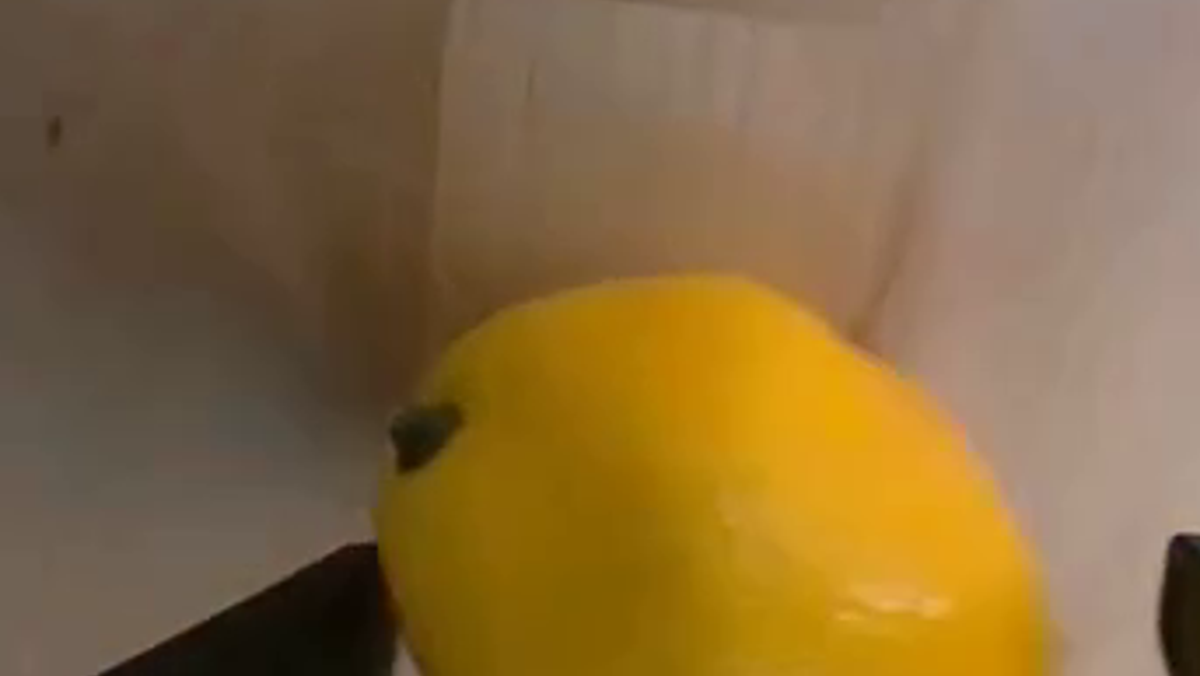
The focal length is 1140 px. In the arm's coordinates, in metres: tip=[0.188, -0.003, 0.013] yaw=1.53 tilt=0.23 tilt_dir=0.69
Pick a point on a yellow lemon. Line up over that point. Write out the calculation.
Yellow lemon: pixel (711, 593)
Spot straight below the gripper: (765, 607)
Gap right in the image ≈ -0.010 m
Gap up in the image ≈ 0.019 m
Image right, in the arm's axes = (cos(yaw), sin(yaw)) = (cos(1.53), sin(1.53)) = (0.041, 0.999)
Image up, in the arm's axes = (-sin(yaw), cos(yaw)) = (-0.999, 0.041)
Move = gap right × image right + gap up × image up = -0.010 × (0.041, 0.999) + 0.019 × (-0.999, 0.041) = (-0.019, -0.009) m
New position = tip + move = (0.188, -0.003) + (-0.019, -0.009) = (0.169, -0.012) m
Distance to move = √((-0.019)² + (-0.009)²) = 0.021 m
Already lined up (within 0.02 m)? 0.021 ≥ 0.02, so no
